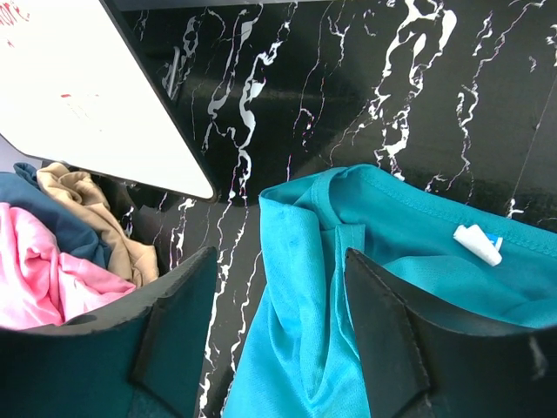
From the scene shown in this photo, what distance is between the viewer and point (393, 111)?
0.790 ft

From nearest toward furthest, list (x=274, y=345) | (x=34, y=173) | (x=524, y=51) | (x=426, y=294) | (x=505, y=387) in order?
(x=505, y=387) < (x=426, y=294) < (x=524, y=51) < (x=274, y=345) < (x=34, y=173)

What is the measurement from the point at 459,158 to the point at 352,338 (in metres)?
0.134

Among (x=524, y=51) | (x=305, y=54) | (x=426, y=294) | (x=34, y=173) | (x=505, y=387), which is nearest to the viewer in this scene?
(x=505, y=387)

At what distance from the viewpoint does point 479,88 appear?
0.700 feet

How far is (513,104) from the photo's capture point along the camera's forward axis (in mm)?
203

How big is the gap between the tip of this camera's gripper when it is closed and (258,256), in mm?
147

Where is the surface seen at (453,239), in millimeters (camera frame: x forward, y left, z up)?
(210, -106, -17)

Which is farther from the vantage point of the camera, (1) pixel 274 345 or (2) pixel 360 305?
(1) pixel 274 345

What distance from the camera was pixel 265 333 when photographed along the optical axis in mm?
270

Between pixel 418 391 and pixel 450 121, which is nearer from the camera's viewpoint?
pixel 418 391

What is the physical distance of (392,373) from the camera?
0.263 ft

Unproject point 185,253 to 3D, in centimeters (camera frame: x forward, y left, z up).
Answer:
(34.0, 9.6, -4.1)

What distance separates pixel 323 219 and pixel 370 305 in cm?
14.0

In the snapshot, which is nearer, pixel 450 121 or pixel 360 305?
pixel 360 305

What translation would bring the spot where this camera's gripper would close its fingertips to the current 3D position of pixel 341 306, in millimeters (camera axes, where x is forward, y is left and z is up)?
(76, -41, -42)

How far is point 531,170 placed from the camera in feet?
0.644

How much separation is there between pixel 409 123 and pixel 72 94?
265mm

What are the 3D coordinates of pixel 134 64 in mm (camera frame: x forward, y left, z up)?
(206, 90, 90)

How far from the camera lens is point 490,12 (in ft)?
0.698

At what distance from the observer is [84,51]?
0.723 ft

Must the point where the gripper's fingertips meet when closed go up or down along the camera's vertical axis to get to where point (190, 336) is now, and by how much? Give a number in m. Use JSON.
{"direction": "down", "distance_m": 0.018}

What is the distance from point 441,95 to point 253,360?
238mm

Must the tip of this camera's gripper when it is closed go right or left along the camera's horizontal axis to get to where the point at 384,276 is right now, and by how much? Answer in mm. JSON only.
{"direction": "right", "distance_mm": 35}

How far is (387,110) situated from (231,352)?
23.9 centimetres

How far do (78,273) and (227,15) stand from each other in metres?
0.290

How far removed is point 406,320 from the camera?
7.6 cm
